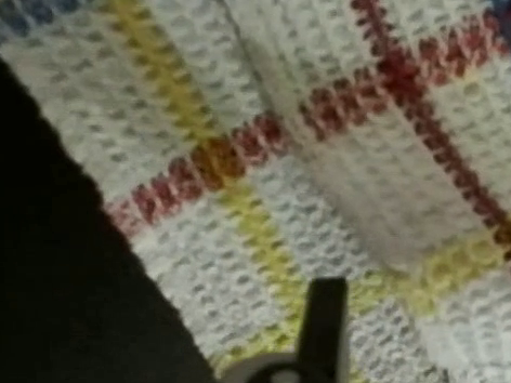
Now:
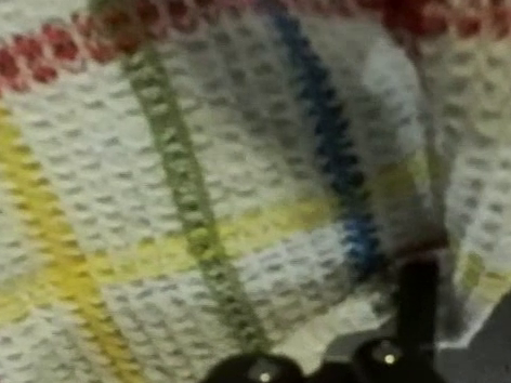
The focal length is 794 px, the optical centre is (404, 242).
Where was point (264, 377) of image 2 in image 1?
on the gripper
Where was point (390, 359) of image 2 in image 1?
on the gripper
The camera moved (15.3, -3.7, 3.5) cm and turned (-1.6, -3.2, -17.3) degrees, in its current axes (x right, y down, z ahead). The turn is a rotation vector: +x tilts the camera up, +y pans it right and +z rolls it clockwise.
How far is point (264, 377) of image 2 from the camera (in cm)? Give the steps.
Match in image 1: it moves with the camera, so can't triangulate
Depth by eye ~ 11.5 cm
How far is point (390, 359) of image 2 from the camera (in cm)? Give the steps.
Match in image 1: it moves with the camera, so can't triangulate
Depth by eye ~ 12.1 cm
